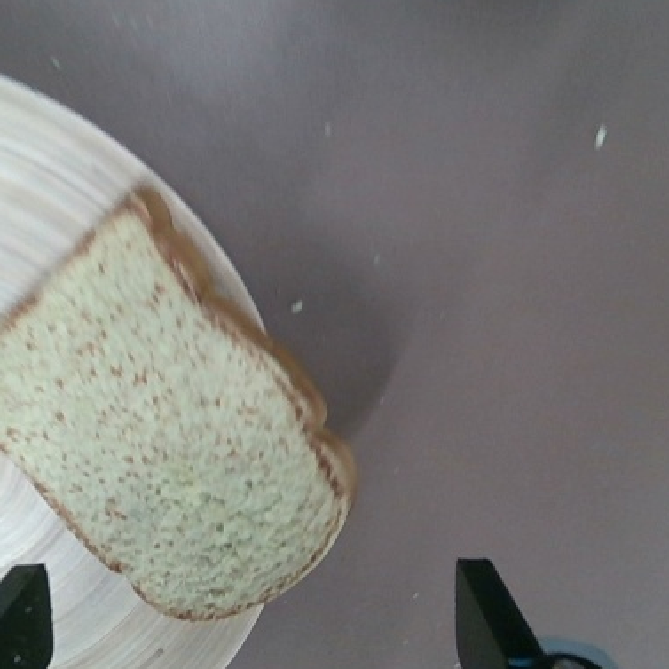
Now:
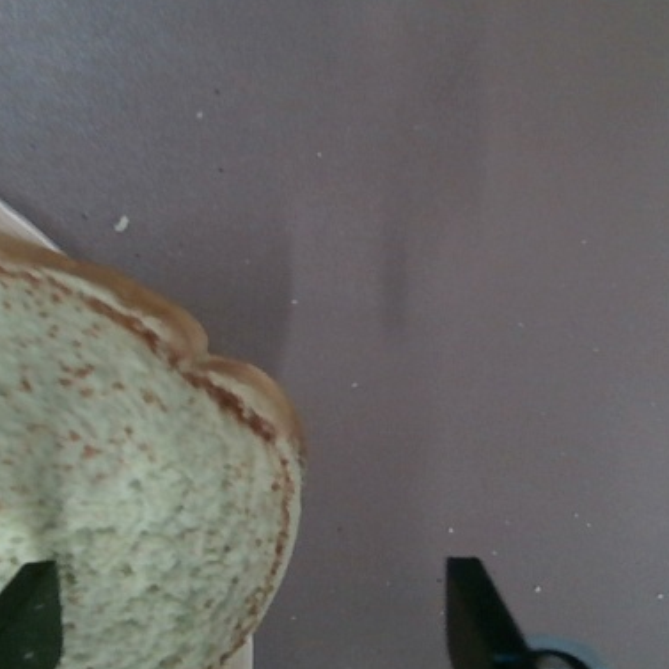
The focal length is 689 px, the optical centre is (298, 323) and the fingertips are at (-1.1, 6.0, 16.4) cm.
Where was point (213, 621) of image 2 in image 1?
[254, 581]
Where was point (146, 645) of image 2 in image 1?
[208, 575]
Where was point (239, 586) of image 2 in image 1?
[280, 568]
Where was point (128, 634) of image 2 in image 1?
[201, 564]
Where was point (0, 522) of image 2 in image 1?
[162, 467]
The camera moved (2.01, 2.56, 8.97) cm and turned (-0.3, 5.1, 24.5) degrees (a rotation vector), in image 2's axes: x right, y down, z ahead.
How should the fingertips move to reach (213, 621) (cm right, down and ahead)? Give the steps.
In image 1: (254, 581)
Lens distortion: small
Corrected for the turn = (254, 581) rotated by (0.3, -5.1, -24.5) degrees = (305, 586)
Disparity in x = 305 - 213 = 92 px
Pixels from centre = 305 - 298 = 7 px
Depth = (focal length × move right - pixels from centre × move ahead) / disparity = (689 × 2.01 - 7 × 8.97) / 92 = (1384.89 - 62.79) / 92 = 1322.1 / 92 = 14.4 cm
Right of the camera = (x - centre x) × depth / focal length = (213 - 298) × 14.4 / 689 = -1.8 cm
Down from the camera = (y - centre y) × depth / focal length = (621 - 323) × 14.4 / 689 = 6.2 cm
Offset = (right, down, depth) - fingertips = (-1.8, 6.2, 14.4) - (-1.1, 6.0, 16.4) = (-0.7, 0.2, -2.0) cm
Between the fingers? yes
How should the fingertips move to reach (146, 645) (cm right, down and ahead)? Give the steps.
In image 1: (208, 575)
Lens distortion: small
Corrected for the turn = (208, 575) rotated by (0.3, -5.1, -24.5) degrees = (260, 601)
Disparity in x = 260 - 146 = 114 px
Pixels from centre = 260 - 298 = -38 px
Depth = (focal length × move right - pixels from centre × move ahead) / disparity = (689 × 2.01 - (-38) × 8.97) / 114 = (1384.89 - (-340.86)) / 114 = 1725.75 / 114 = 15.1 cm
Right of the camera = (x - centre x) × depth / focal length = (146 - 298) × 15.1 / 689 = -3.3 cm
Down from the camera = (y - centre y) × depth / focal length = (645 - 323) × 15.1 / 689 = 7.1 cm
Offset = (right, down, depth) - fingertips = (-3.3, 7.1, 15.1) - (-1.1, 6.0, 16.4) = (-2.2, 1.1, -1.3) cm
Between the fingers? maybe
